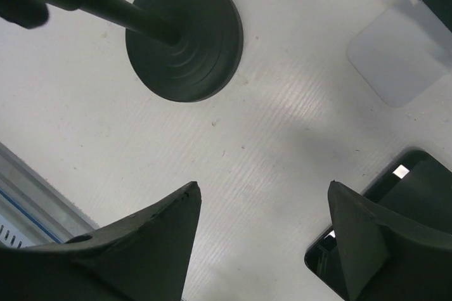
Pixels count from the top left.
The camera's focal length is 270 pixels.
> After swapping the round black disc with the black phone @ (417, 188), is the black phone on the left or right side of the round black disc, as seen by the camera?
left
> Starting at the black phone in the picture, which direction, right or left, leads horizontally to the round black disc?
left
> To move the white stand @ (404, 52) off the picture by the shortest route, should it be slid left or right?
right
